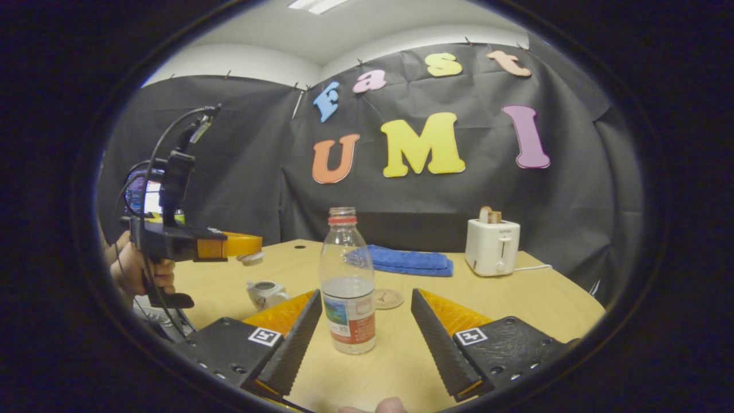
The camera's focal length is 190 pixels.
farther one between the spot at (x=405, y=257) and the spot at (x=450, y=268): The spot at (x=405, y=257).
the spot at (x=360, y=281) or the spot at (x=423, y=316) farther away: The spot at (x=360, y=281).
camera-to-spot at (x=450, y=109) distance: 61 centimetres.
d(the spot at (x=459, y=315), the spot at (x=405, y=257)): 49 centimetres.
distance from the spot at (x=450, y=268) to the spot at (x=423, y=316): 42 centimetres.
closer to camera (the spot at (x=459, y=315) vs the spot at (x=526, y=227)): The spot at (x=459, y=315).
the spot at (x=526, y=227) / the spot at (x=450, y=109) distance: 62 centimetres.
